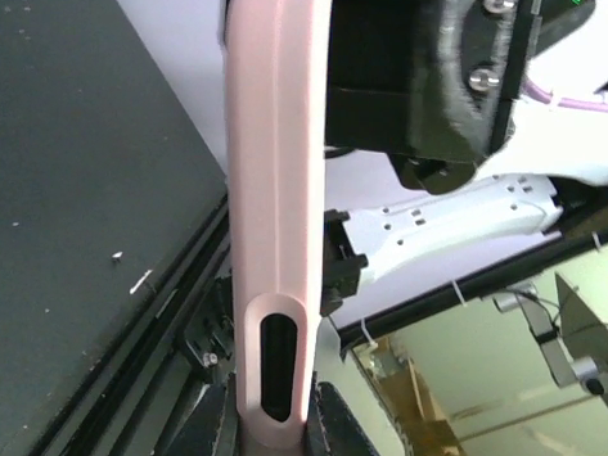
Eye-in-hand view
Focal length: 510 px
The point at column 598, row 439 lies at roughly 353.3cm from the camera.
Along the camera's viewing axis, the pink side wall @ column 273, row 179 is 6.4cm out.
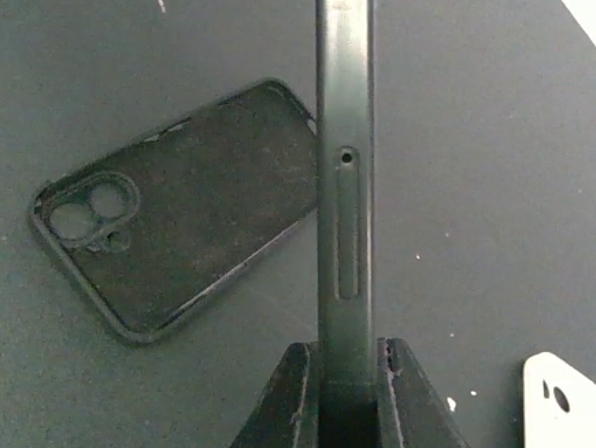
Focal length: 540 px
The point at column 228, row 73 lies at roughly 28.8cm from the camera.
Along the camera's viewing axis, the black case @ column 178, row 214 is 24.3cm out.
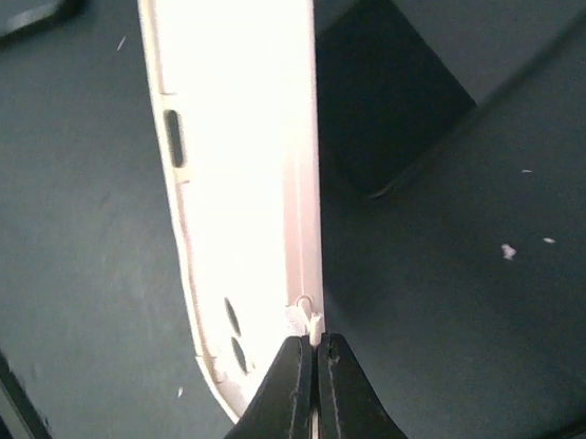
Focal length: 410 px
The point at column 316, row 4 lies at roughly 19.7cm from the camera.
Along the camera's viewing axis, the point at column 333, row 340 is 8.6cm out.
